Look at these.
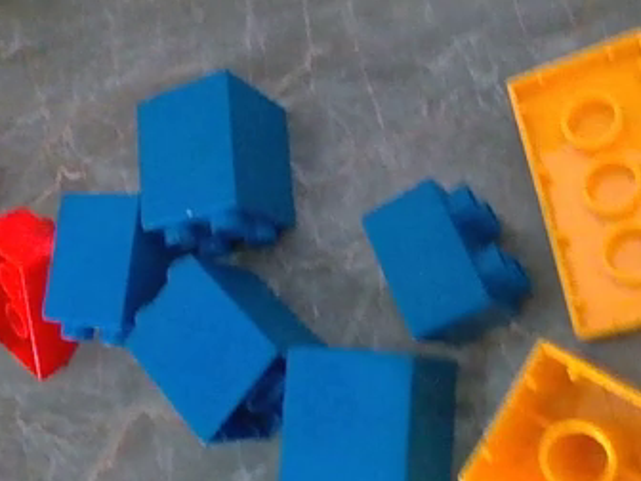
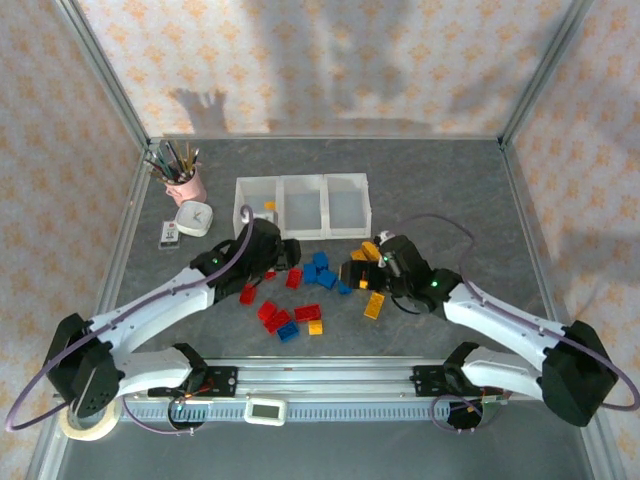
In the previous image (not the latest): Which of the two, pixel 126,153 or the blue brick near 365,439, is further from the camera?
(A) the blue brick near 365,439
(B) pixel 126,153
B
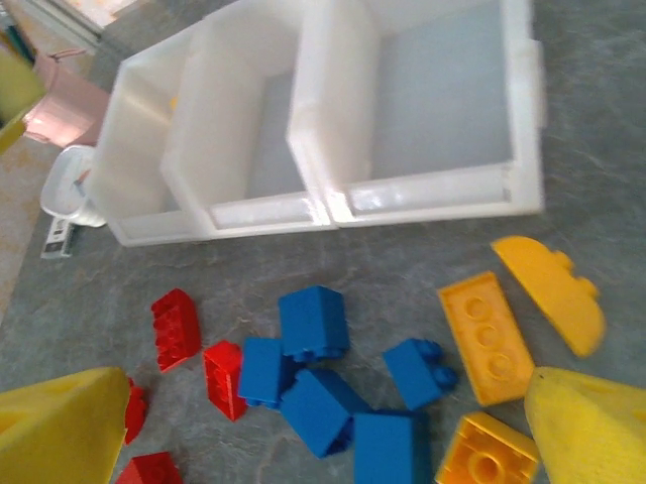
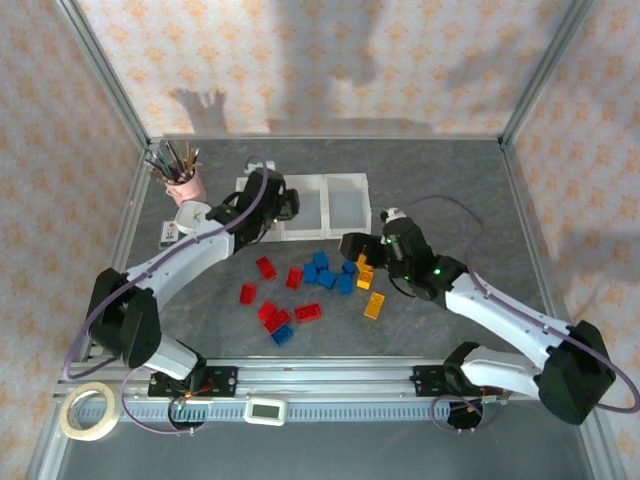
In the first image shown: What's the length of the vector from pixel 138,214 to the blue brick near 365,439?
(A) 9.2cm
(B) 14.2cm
A
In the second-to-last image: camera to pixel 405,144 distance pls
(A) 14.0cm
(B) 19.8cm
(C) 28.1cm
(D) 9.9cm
C
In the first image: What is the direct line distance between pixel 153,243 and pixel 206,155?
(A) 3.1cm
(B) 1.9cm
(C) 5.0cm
A
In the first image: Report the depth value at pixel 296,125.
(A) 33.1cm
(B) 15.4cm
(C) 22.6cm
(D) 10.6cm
C
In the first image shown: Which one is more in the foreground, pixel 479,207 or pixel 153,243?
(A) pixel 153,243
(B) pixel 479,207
B
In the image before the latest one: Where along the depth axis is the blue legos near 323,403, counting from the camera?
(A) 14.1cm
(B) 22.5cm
B
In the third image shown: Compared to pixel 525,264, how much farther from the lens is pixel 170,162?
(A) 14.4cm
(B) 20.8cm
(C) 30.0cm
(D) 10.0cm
D
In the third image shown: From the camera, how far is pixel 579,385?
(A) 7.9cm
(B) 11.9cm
A
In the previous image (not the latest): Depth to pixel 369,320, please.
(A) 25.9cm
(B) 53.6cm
A
